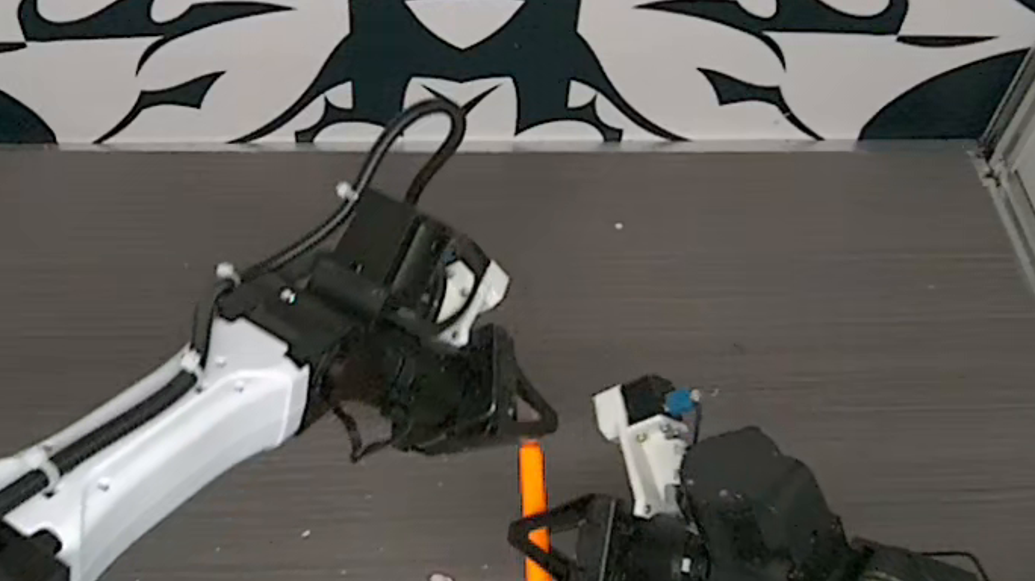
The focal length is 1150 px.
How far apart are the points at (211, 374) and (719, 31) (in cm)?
77.7
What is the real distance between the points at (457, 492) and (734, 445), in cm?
38.2
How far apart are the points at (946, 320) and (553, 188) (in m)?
0.413
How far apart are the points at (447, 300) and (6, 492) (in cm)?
33.8
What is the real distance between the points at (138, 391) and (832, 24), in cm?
87.0
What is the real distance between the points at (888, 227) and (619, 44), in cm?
34.0
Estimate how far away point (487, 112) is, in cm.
123.7
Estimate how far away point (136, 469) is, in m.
0.520
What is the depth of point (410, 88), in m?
1.221
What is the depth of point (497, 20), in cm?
116.0
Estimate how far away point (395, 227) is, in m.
0.675
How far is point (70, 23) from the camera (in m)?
1.154
